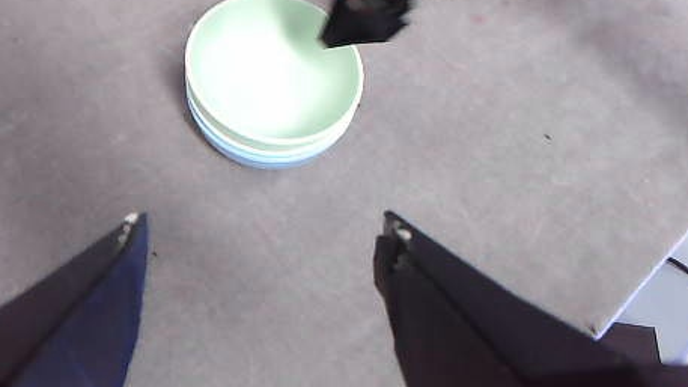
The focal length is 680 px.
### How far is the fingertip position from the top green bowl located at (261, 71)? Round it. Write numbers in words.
Forty-five centimetres

